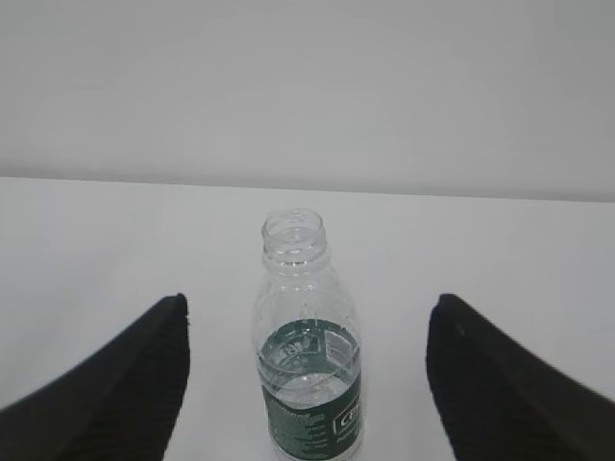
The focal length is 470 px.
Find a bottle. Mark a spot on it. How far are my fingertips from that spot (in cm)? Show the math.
Where the fingertips would meet: at (305, 312), depth: about 12.1 cm
Bottle: at (307, 336), depth: about 23.6 cm
Ahead = object depth - fingertip depth = 23.6 - 12.1 = 11.5 cm
Right of the fingertips: about 0.0 cm
Down from the fingertips: about 3.6 cm
Total distance = sqrt(ahead^2 + right^2 + down^2) = sqrt(11.5^2 + 0.0^2 + 3.6^2) = 12.1 cm
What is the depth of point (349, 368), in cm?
25.0
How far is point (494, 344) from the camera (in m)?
0.089
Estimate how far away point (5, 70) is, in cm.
54.7
